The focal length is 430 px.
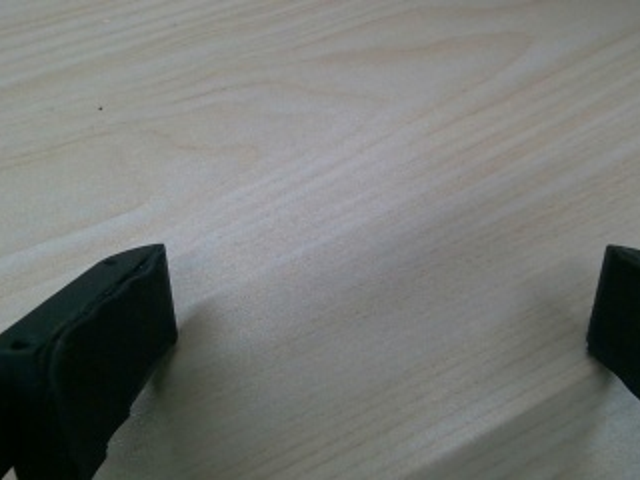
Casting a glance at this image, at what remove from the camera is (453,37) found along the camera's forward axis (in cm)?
13.7

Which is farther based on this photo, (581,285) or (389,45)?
(389,45)

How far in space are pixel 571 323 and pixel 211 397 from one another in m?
0.080

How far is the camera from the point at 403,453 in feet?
0.278

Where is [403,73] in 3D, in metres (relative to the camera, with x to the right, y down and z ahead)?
(0.025, -0.051, 0.131)

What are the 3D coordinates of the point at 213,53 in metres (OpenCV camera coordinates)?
(-0.034, -0.059, 0.138)

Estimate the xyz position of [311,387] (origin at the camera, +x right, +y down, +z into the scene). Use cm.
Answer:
(-0.2, 3.1, 9.2)

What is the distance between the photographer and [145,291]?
77 millimetres

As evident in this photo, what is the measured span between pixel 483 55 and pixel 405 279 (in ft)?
0.264

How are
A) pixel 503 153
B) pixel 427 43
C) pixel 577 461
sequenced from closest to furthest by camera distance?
pixel 577 461, pixel 503 153, pixel 427 43

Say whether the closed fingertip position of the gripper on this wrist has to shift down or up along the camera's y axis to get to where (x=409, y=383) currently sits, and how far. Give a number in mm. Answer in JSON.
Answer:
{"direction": "down", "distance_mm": 24}

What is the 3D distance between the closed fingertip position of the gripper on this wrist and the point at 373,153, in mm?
31

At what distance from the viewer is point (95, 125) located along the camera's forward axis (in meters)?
0.127

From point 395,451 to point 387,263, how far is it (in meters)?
0.041

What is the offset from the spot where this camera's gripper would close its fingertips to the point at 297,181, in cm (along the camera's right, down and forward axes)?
(-2.2, -2.2, 0.3)

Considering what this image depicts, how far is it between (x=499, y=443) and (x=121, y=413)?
0.070 metres

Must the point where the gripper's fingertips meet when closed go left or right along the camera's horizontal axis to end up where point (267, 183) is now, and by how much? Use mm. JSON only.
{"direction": "left", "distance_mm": 30}

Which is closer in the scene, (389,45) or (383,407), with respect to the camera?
(383,407)

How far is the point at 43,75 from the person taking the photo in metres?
0.138

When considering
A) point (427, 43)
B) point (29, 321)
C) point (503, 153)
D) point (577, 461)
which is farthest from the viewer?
point (427, 43)

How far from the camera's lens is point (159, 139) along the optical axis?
12.4 centimetres

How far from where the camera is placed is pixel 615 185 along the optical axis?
4.31 inches

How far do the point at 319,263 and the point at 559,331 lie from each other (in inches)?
2.22

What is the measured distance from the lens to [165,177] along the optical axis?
118mm

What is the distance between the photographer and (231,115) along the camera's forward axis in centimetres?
12.6

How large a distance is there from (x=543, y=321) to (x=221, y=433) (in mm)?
74
